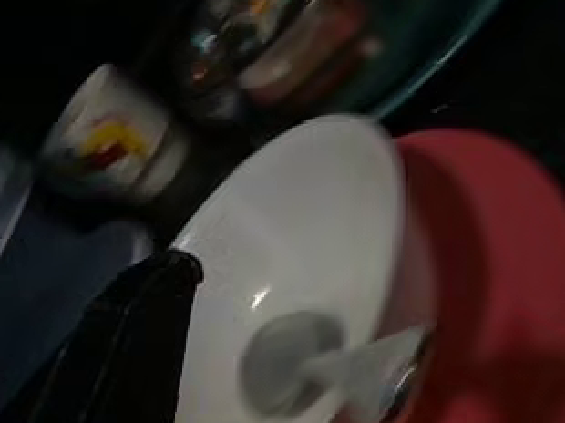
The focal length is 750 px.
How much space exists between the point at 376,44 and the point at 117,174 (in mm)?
229

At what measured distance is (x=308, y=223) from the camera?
27.5cm

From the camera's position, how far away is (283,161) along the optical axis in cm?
28.0

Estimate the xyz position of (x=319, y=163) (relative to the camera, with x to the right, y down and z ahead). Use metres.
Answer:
(0.014, -0.017, 0.264)

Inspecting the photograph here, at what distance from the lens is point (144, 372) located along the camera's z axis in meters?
0.090

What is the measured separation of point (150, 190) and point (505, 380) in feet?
1.097

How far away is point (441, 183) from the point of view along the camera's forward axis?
0.853 feet

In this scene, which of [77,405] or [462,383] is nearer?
[77,405]

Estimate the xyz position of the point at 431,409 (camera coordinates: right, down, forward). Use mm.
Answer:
(42, 56, 210)

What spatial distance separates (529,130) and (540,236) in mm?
53

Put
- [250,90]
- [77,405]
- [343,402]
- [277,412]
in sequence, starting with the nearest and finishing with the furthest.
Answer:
[77,405], [343,402], [277,412], [250,90]

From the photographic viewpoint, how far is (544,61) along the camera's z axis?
0.867 ft

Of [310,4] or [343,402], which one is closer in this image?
[343,402]

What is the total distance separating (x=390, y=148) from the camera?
0.220 metres

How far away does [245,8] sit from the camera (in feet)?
1.318

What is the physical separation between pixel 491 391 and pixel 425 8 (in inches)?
7.31

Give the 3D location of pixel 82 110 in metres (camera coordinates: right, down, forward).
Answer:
(-0.131, -0.067, 0.498)

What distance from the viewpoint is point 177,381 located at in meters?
0.102

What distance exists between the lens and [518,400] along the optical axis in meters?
0.189

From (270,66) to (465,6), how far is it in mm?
93

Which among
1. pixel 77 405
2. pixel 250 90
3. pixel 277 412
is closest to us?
pixel 77 405

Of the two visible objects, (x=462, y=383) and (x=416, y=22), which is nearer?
(x=462, y=383)

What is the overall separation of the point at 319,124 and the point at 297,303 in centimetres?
6.6
